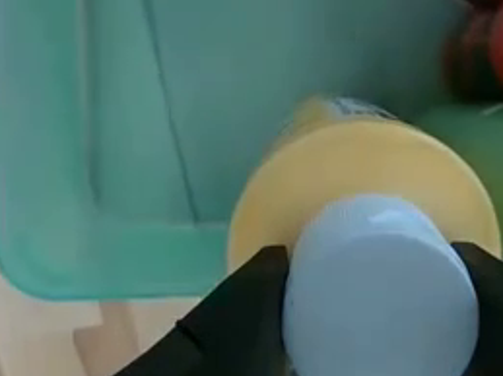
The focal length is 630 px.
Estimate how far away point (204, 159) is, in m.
0.245
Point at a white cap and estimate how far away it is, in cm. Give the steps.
Location: (383, 311)
Edge pixels: (289, 271), (476, 331)
Apparent size = √((476 - 289)² + (331 - 271)²) = 196 px
True size ≈ 2.6 cm
Depth = focal length · true size / apparent size = 630 · 2.6 / 196 = 8.4 cm
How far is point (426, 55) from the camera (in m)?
0.245
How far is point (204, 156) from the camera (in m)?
0.245
